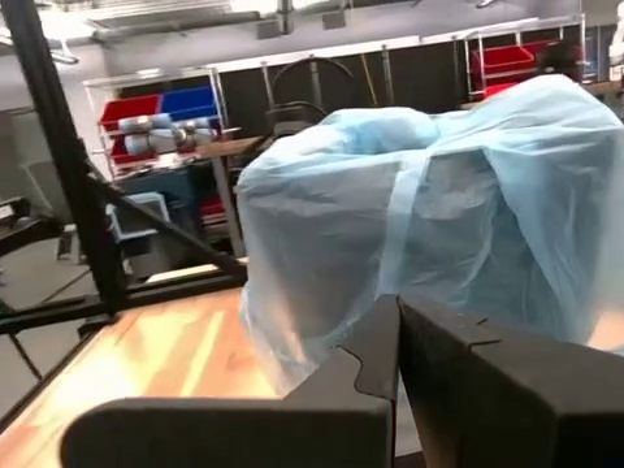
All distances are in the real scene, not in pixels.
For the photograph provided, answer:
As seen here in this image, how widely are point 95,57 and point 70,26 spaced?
411 millimetres

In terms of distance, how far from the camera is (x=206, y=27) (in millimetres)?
4479

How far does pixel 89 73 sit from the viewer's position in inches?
181.72

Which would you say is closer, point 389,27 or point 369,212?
point 369,212

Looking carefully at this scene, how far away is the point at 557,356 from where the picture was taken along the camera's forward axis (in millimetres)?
52

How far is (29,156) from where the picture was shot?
439.7 centimetres

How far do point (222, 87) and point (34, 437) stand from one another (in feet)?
13.89

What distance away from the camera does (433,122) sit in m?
0.32

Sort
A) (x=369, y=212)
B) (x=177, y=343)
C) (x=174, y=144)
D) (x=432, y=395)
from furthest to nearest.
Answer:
(x=174, y=144) → (x=177, y=343) → (x=369, y=212) → (x=432, y=395)

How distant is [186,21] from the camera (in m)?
4.46

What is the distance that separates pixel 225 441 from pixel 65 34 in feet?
18.47

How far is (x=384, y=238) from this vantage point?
18.8cm

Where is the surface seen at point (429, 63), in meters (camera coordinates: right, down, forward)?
(1.179, -1.706, 4.108)

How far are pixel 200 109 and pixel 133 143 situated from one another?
1.72 meters

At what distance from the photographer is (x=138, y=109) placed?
165.78 inches

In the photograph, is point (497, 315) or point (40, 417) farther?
point (40, 417)

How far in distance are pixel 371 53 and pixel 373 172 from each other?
441.0cm

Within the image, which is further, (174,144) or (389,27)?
(389,27)

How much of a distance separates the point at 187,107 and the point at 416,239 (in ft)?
14.38

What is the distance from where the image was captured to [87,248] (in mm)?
746

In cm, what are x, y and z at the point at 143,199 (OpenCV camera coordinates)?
(-95.2, -19.6, 251.6)

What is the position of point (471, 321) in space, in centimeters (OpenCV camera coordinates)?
(2.9, 1.6, 7.4)

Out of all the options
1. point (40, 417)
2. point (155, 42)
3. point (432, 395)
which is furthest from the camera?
point (155, 42)
